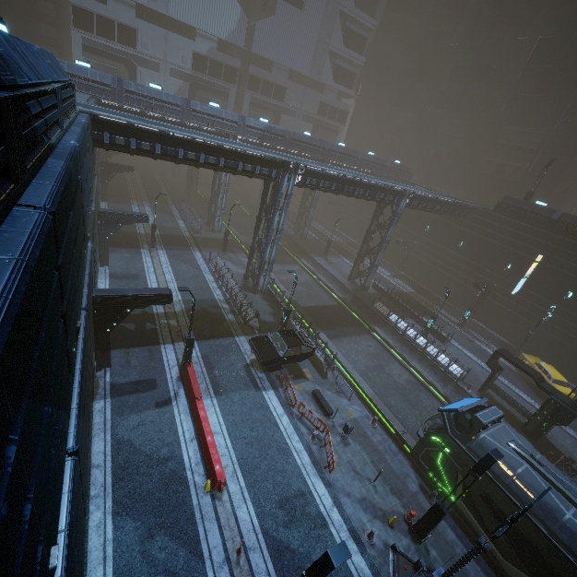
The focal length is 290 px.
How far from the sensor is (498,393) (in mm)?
22693

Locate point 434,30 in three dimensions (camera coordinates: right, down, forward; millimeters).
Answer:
(26087, -46002, 52419)

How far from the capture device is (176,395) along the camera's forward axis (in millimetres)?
16086

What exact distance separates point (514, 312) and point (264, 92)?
5450 centimetres

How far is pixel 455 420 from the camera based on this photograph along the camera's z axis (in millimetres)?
14518

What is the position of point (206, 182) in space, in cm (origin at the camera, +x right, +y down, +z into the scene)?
(-1767, -2308, 6389)

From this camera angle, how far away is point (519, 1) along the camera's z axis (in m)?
41.4

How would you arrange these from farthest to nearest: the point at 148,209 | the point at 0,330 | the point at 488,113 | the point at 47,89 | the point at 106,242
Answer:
the point at 488,113, the point at 148,209, the point at 106,242, the point at 47,89, the point at 0,330

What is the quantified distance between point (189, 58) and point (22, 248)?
59135mm

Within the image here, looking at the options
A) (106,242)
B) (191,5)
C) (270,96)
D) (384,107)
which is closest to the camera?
(106,242)

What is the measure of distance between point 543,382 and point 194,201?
4848 cm

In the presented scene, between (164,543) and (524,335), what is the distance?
3738cm

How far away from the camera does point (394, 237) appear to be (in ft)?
153

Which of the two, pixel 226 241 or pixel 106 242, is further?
pixel 226 241

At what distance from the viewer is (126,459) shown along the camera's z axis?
12.7 m

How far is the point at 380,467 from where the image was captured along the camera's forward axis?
15.5 metres

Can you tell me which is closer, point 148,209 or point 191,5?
point 148,209

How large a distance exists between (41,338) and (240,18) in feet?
208

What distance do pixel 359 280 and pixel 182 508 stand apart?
30483 mm

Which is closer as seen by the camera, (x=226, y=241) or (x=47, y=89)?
(x=47, y=89)

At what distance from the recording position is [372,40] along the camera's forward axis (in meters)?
62.0

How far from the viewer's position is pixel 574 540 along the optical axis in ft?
39.1

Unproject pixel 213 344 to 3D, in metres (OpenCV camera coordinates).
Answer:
(-5.17, 3.84, 20.36)
